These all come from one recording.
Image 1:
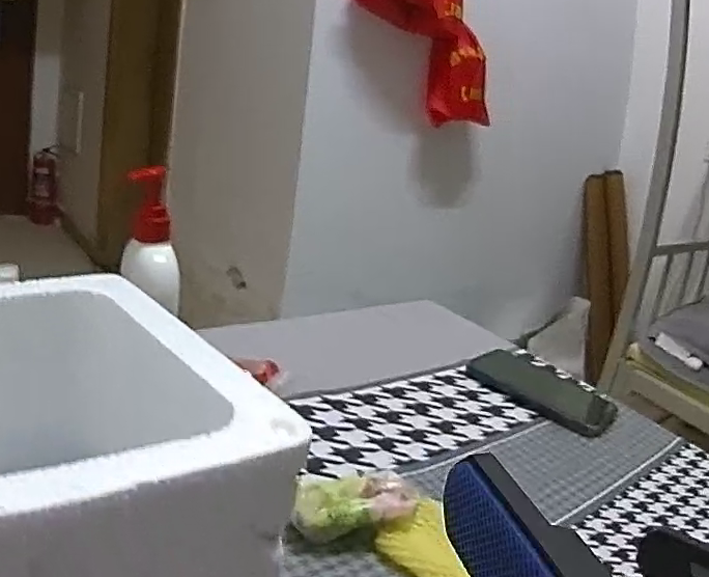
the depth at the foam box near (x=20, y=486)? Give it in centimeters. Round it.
15 centimeters.

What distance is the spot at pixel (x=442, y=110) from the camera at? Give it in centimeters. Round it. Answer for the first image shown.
169 centimeters.

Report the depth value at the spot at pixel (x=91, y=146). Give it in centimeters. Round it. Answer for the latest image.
290 centimeters.

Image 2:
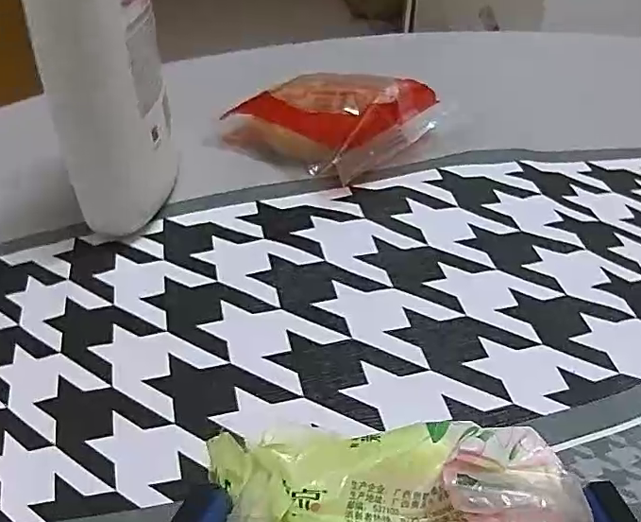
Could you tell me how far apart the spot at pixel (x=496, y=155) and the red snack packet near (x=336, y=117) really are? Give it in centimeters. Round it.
7 centimeters.

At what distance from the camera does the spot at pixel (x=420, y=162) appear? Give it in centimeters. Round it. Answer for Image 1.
180 centimeters.

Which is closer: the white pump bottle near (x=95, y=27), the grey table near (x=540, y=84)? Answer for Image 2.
The white pump bottle.

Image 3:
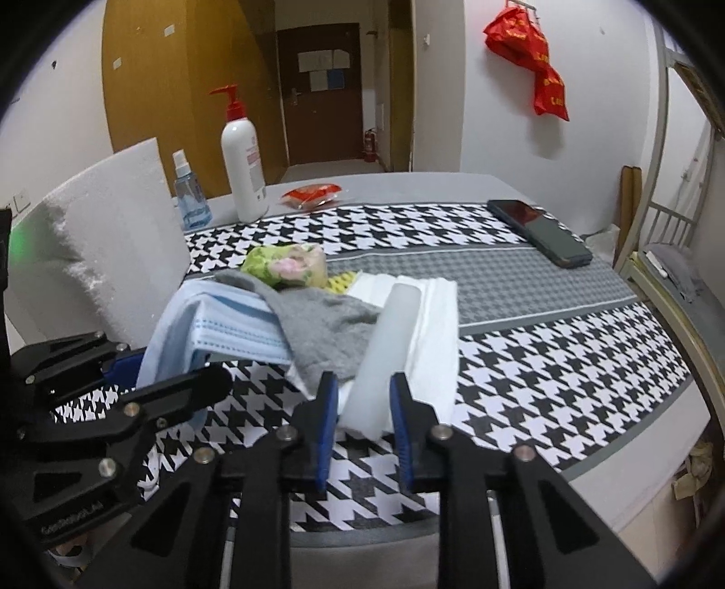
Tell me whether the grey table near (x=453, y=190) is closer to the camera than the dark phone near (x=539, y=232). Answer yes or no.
No.

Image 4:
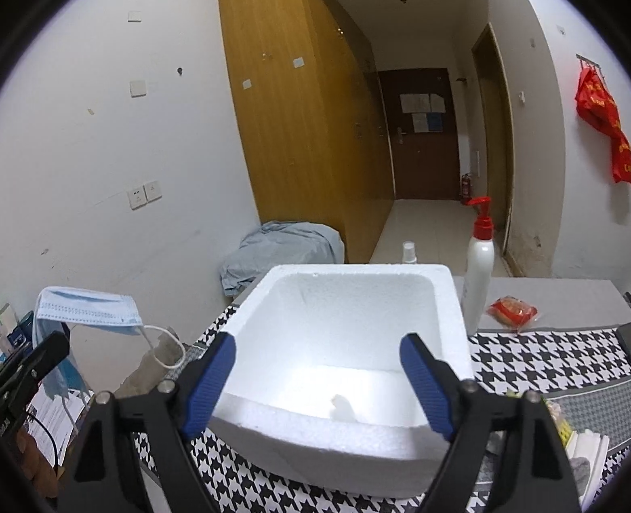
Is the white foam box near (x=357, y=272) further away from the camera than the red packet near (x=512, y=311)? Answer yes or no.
No.

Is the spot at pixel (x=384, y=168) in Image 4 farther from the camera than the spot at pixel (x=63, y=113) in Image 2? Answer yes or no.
Yes.

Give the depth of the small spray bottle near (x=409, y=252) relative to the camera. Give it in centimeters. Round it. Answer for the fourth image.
33 centimeters.

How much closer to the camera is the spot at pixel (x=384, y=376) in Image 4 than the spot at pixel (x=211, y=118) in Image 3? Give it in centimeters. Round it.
84 centimeters.

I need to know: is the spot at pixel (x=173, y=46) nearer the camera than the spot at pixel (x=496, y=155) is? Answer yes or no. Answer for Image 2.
No.

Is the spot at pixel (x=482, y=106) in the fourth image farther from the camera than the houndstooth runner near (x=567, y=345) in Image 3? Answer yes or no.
Yes.

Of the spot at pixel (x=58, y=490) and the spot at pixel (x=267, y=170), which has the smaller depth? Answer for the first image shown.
The spot at pixel (x=58, y=490).

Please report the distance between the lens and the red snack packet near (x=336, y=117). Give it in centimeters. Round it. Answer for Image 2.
22 centimeters.

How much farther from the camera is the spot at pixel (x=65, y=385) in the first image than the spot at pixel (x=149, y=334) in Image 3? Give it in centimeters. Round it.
12 centimeters.

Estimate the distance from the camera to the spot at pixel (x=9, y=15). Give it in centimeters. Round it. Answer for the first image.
312 centimeters.

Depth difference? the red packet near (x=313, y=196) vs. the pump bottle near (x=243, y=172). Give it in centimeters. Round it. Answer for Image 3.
5 centimeters.

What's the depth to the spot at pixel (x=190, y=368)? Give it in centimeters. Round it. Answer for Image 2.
16 centimeters.

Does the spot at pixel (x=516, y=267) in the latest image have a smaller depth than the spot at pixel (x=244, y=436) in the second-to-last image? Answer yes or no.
No.

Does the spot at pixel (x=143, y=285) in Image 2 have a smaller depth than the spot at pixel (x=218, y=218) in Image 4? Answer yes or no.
Yes.

